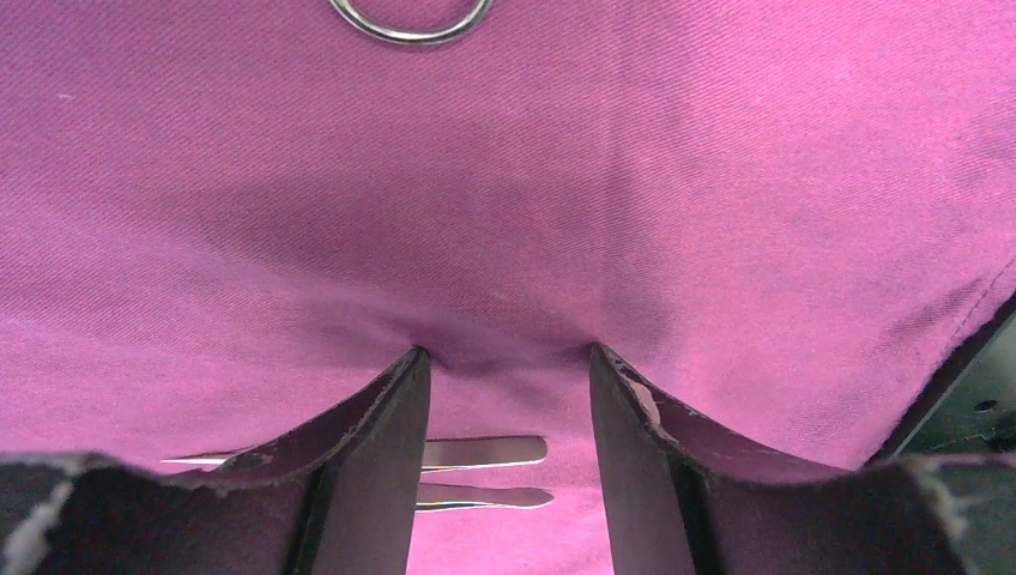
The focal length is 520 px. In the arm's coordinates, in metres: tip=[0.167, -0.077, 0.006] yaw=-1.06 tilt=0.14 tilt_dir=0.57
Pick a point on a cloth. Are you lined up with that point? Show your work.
Cloth: pixel (693, 182)
Where the gripper would land: (509, 353)
Gap right in the picture ~ 0.040 m
Gap up in the picture ~ 0.057 m
Picture right, in the arm's axes = (cos(yaw), sin(yaw)) = (cos(-1.06), sin(-1.06)) = (0.489, -0.872)
Picture up, in the arm's axes = (-sin(yaw), cos(yaw)) = (0.872, 0.489)
Move = gap right * picture right + gap up * picture up = 0.040 * (0.489, -0.872) + 0.057 * (0.872, 0.489) = (0.069, -0.007) m
Goal = tip + move = (0.167, -0.077) + (0.069, -0.007) = (0.236, -0.084) m
Distance to move = sqrt(0.069**2 + (-0.007)**2) = 0.069 m
Lined up (within 0.02 m)? 0.069 >= 0.02, so no
